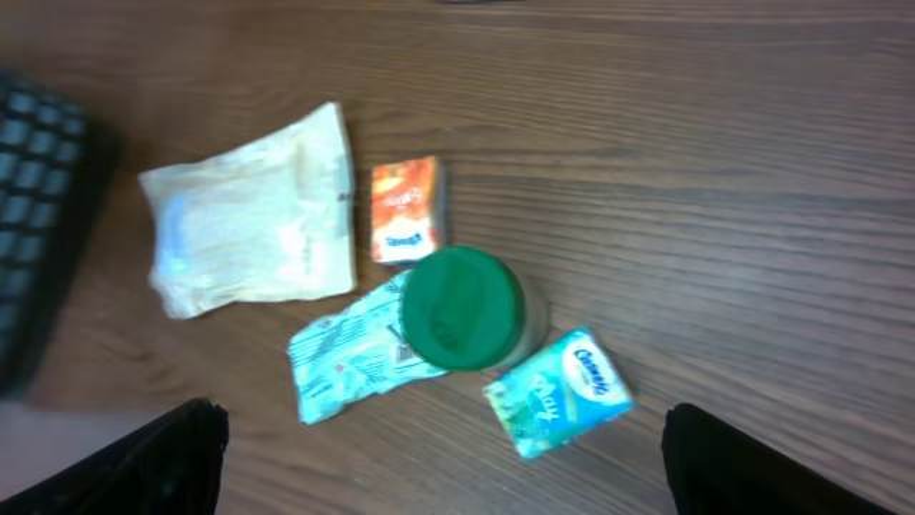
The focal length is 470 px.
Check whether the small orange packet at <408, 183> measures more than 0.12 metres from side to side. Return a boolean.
false
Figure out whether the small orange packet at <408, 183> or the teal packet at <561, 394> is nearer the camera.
the teal packet
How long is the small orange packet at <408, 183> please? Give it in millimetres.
76 millimetres
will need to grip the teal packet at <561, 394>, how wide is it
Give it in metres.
0.049 metres
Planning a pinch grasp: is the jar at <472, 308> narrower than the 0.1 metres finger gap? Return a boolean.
true
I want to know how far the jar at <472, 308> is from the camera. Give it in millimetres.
240 millimetres
